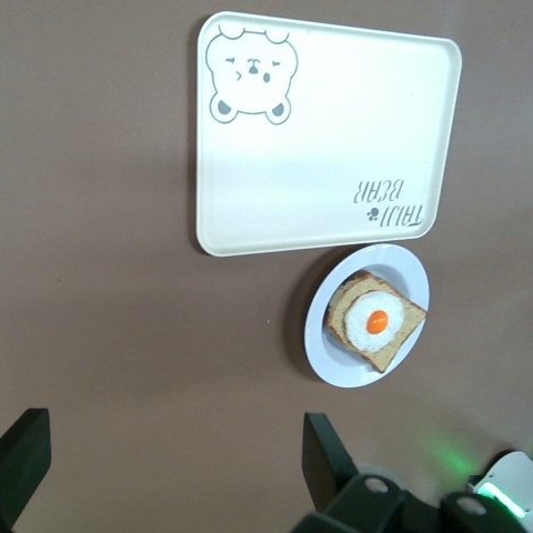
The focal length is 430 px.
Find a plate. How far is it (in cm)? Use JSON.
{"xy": [325, 119], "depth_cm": 53.3}
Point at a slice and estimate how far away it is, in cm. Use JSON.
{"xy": [362, 283], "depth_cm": 59.4}
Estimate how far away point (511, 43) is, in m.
0.606
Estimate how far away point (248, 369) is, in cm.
60.1
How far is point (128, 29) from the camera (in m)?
0.429
